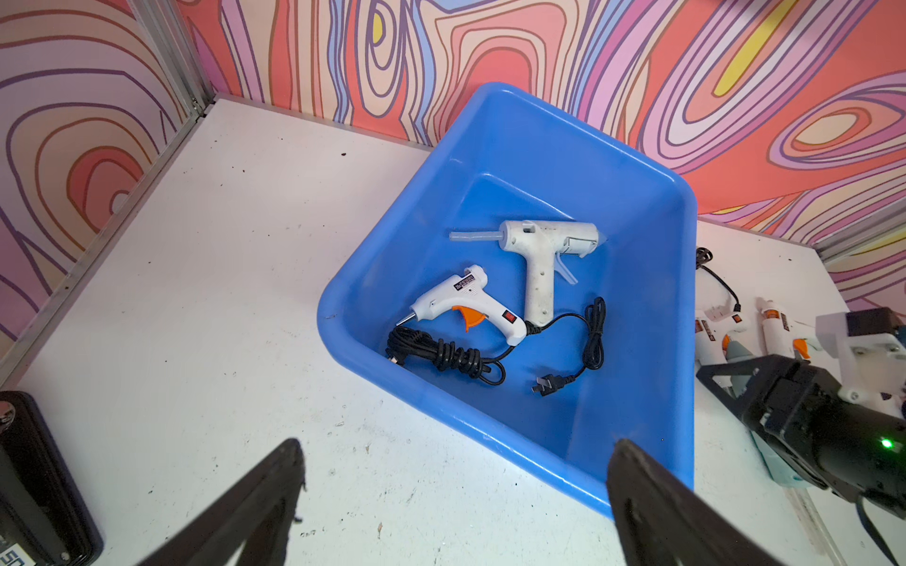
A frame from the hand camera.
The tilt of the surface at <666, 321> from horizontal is 82 deg.
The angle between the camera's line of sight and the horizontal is 59 deg.
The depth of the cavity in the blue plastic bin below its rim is 4.9 inches.
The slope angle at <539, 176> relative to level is 81 deg.
